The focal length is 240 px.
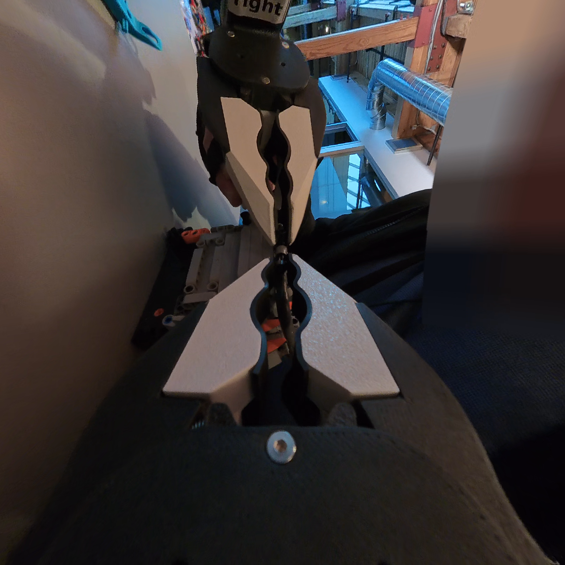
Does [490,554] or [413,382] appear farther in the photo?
[413,382]

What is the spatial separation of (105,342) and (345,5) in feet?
22.987

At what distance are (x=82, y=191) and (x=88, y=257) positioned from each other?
0.121 ft

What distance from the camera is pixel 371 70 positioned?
461.0 centimetres

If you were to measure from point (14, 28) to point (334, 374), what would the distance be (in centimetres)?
20.0

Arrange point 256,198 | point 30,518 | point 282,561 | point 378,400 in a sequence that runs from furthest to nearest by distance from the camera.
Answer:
point 256,198 > point 30,518 > point 378,400 > point 282,561

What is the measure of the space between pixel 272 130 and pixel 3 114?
5.45 inches

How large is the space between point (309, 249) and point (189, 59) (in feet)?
1.042

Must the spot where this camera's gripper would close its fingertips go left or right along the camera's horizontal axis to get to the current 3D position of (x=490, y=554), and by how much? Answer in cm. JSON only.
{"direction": "right", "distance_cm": 3.2}

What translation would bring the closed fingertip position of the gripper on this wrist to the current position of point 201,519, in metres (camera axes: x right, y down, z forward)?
(-0.014, 0.056, -0.111)

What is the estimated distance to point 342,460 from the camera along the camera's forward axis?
0.155 feet

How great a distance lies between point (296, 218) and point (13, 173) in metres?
0.133

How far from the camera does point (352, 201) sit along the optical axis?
4468 mm

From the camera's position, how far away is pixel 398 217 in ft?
1.047

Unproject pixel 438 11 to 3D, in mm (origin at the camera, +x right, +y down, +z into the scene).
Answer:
(1762, -3051, 2670)

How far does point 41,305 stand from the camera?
0.103m

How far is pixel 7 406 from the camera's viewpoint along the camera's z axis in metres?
0.087

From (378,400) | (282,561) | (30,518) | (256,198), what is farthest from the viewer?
(256,198)

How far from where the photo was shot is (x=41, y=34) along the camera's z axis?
0.395ft

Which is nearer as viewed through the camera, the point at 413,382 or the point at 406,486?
the point at 406,486

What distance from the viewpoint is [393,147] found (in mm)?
3525

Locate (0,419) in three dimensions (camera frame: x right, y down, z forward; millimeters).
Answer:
(-101, 49, 84)

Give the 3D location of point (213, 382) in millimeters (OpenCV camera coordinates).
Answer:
(-19, 28, 66)

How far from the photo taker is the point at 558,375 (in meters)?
0.167

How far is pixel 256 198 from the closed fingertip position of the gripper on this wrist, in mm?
41

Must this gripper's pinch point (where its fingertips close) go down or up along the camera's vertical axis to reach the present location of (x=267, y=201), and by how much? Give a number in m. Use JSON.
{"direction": "up", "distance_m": 0.035}

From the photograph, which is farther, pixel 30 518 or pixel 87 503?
pixel 30 518
